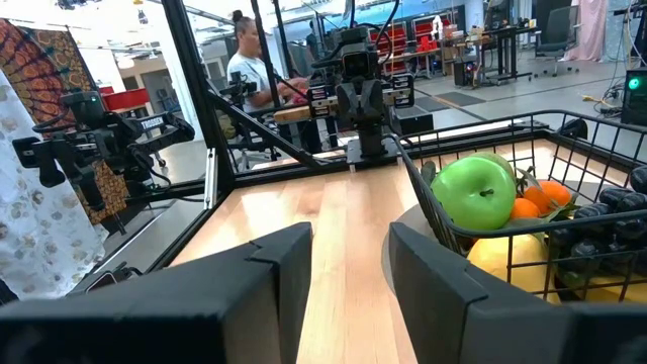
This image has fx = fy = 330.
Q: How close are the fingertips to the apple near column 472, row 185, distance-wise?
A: 25.6 centimeters
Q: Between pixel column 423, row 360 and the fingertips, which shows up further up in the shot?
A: the fingertips
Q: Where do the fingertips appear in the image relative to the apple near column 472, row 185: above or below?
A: below
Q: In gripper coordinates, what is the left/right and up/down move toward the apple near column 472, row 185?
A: 13.7 centimeters to the right and 6.2 centimeters down
